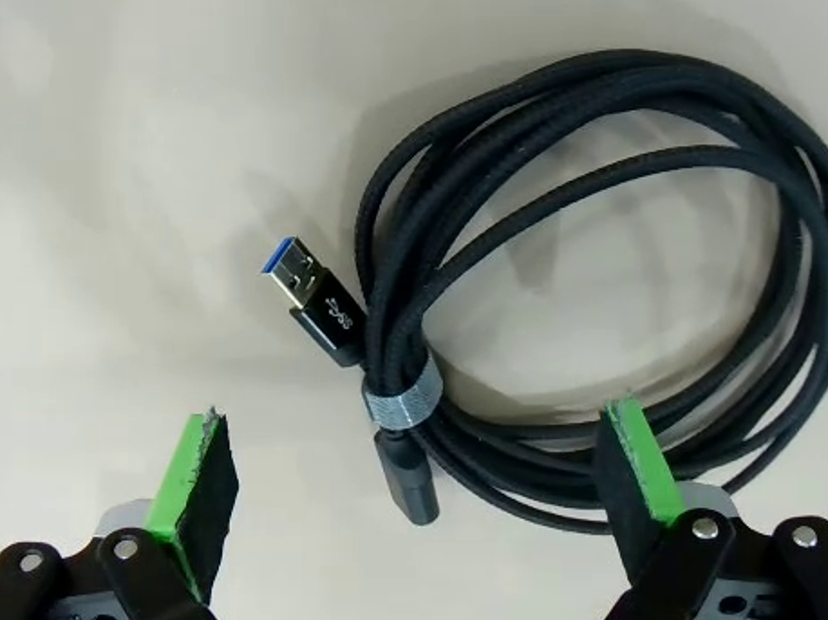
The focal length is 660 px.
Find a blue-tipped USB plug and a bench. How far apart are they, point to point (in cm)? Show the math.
Blue-tipped USB plug: at (304, 288), depth ≈ 14.6 cm
Bench: at (58, 85), depth ≈ 13.7 cm
Gap in the image plane ≈ 7.7 cm
Depth gap = 14.6 - 13.7 = 0.9 cm
Distance = √(gap in the image plane² + depth gap²) = √(7.7² + 0.9²) = 7.8 cm
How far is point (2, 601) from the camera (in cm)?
7.7
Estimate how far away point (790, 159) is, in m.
0.139
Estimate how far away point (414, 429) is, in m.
0.161
